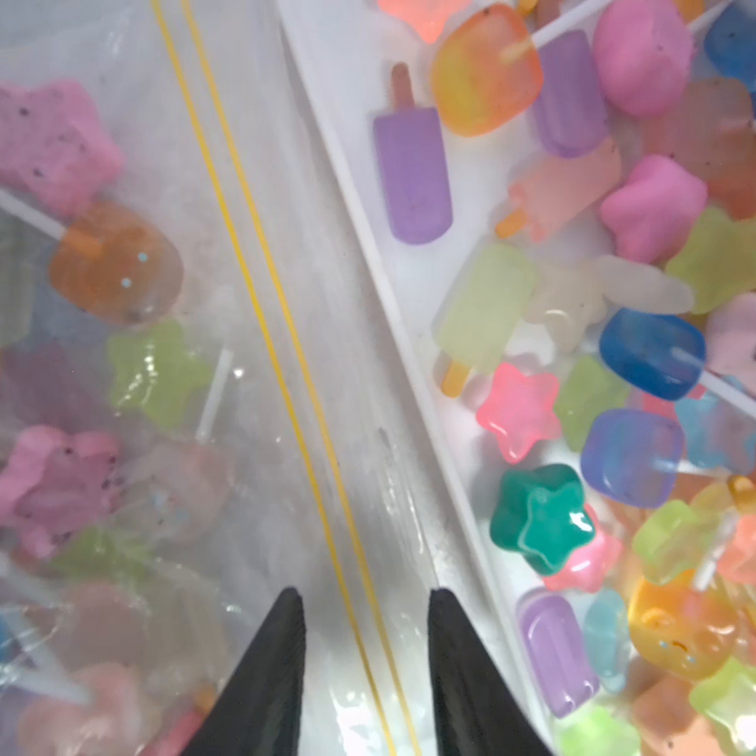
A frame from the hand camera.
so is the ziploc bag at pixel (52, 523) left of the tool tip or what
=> Yes.
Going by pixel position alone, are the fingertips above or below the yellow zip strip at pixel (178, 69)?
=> Below.
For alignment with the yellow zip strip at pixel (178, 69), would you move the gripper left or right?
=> left
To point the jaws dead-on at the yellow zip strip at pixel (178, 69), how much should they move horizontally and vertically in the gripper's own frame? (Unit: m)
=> 0.043 to the left; 0.102 up
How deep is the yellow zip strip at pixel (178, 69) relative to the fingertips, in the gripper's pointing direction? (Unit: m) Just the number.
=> 0.049
